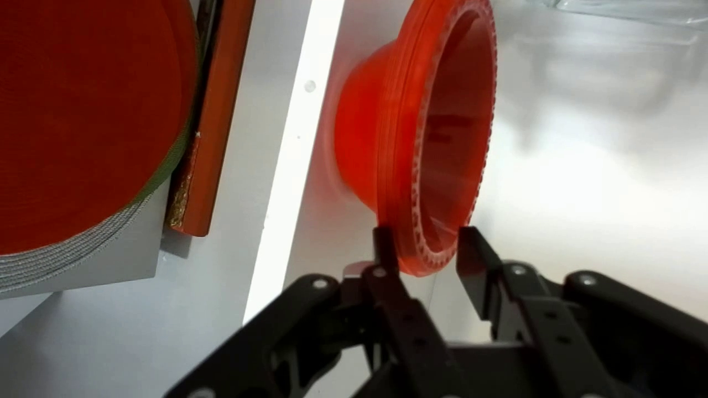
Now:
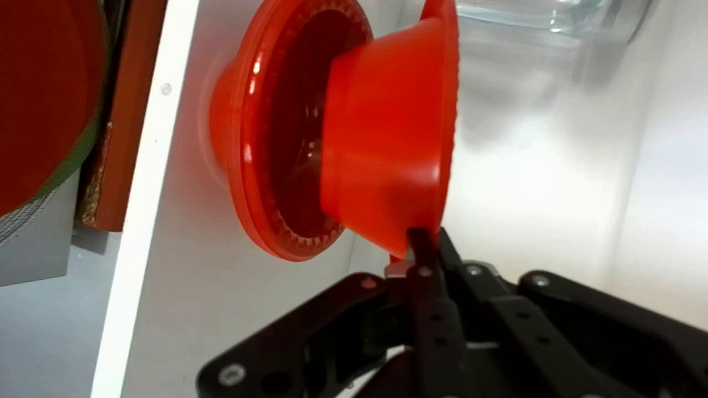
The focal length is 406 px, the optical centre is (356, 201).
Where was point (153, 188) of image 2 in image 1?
[295, 184]
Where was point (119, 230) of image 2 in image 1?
[203, 234]
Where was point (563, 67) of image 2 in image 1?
[678, 66]
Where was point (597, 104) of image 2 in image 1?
out of view
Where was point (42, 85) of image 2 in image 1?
[144, 97]
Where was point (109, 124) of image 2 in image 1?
[198, 133]
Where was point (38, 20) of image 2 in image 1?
[144, 37]
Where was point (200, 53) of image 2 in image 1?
[341, 52]
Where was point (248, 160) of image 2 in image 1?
[405, 154]
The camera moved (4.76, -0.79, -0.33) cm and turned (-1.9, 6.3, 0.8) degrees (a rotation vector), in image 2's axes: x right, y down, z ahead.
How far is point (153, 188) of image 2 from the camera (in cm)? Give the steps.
Same point in image 1: (295, 184)
Lens distortion: small
With the camera's turn undone = (295, 184) rotated by (1.9, -6.3, -0.8) degrees = (248, 171)
Parallax in x = 248 - 153 = 95 px
Pixels from centre = 248 - 356 = -108 px
Depth = (focal length * move right - pixels from centre * move ahead) / parallax = (406 * 4.76 - (-108) * (-0.33)) / 95 = (1932.56 - 35.64) / 95 = 1896.92 / 95 = 20.0 cm
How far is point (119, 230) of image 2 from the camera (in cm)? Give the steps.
Same point in image 1: (203, 234)
Lens distortion: small
With the camera's turn undone = (203, 234) rotated by (1.9, -6.3, -0.8) degrees = (150, 224)
Parallax in x = 150 - 119 = 31 px
Pixels from centre = 150 - 356 = -206 px
Depth = (focal length * move right - pixels from centre * move ahead) / parallax = (406 * 4.76 - (-206) * (-0.33)) / 31 = (1932.56 - 67.98) / 31 = 1864.58 / 31 = 60.1 cm
